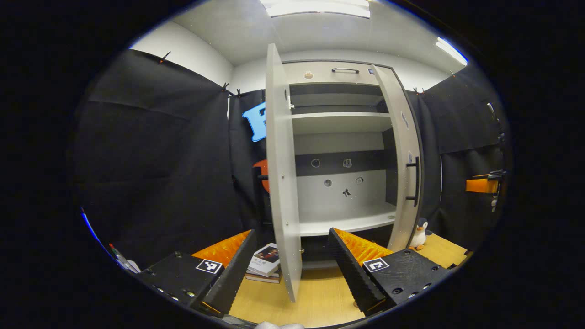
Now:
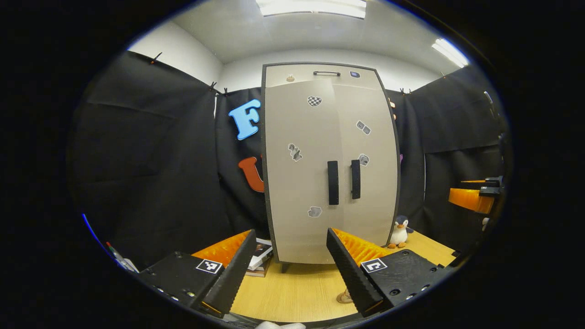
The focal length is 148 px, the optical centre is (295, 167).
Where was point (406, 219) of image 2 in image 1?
[425, 221]
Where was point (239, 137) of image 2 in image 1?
[254, 138]
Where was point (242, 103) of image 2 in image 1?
[256, 104]
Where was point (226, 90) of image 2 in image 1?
[238, 91]
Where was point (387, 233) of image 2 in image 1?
[408, 236]
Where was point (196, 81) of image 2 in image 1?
[207, 81]
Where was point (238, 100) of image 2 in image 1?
[252, 101]
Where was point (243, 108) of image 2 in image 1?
[257, 109]
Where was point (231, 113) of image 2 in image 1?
[245, 114]
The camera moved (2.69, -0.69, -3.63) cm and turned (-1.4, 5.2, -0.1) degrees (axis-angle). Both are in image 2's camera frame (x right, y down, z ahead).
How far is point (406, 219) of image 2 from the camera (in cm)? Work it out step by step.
Same point in image 1: (425, 221)
Lens distortion: too large to triangulate
Depth by eye ≈ 59.9 cm
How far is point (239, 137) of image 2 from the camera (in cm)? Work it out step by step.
Same point in image 1: (254, 138)
Lens distortion: too large to triangulate
Depth by eye ≈ 106.5 cm
